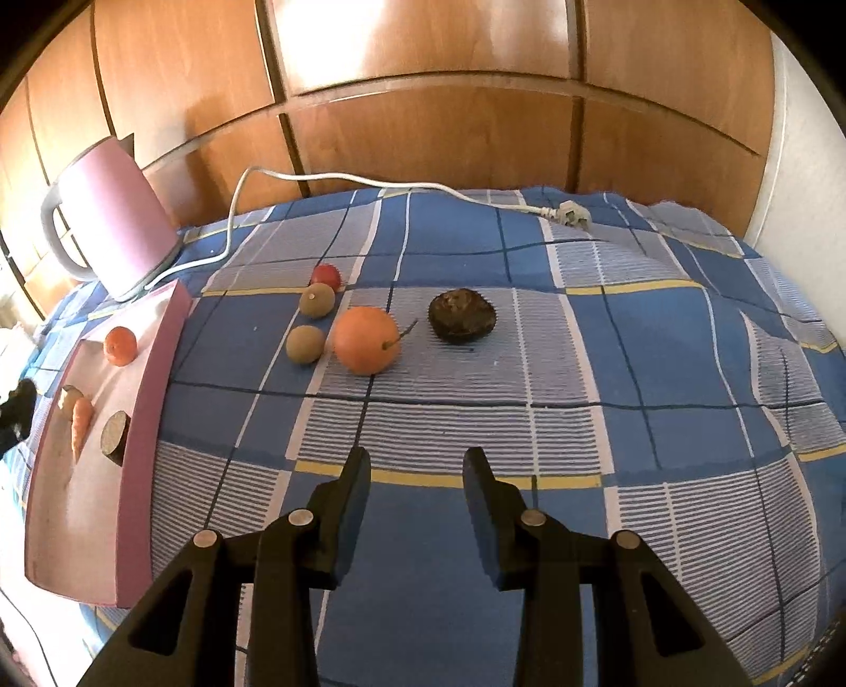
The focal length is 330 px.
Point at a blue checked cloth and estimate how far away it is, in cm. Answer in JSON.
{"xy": [635, 397], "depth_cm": 16.8}
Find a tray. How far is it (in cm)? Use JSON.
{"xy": [154, 370], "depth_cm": 18.5}
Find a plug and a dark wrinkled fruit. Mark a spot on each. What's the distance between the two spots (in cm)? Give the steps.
Plug: pixel (574, 214), depth: about 27.5 cm
Dark wrinkled fruit: pixel (461, 316), depth: about 19.8 cm
Offset in the image plane: about 18.1 cm
Depth offset = 27.5 - 19.8 = 7.7 cm
Straight-line distance = sqrt(offset in the image plane^2 + depth offset^2) = sqrt(18.1^2 + 7.7^2) = 19.7 cm
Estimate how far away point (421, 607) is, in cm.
11.3
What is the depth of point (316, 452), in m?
0.168
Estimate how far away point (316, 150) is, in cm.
36.0
